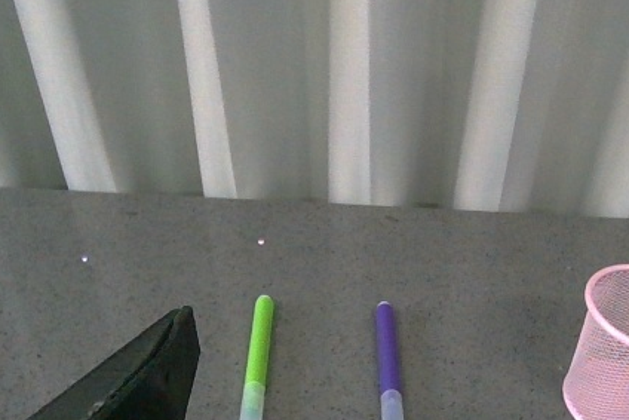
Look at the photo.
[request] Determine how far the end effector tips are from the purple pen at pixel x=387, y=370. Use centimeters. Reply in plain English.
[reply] Straight-line range from the fingertips to the purple pen at pixel x=387, y=370: 36.4 cm.
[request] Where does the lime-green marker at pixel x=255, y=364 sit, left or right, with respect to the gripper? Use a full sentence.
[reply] From the hand's current position, the lime-green marker at pixel x=255, y=364 is to the left.
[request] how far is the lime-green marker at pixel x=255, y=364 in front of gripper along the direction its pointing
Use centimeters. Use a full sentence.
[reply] The lime-green marker at pixel x=255, y=364 lies ahead of the gripper tips, along the gripper axis, by 25.2 cm.
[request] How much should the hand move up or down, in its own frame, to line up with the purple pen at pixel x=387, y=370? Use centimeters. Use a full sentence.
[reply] The TCP, moving up or down in the gripper's frame to center on the purple pen at pixel x=387, y=370, needs to go 26.2 cm down.
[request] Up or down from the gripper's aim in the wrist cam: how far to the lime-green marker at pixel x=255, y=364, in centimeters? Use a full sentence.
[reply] The vertical component of the lime-green marker at pixel x=255, y=364's offset from the gripper axis, in the wrist image, is 25.6 cm down.
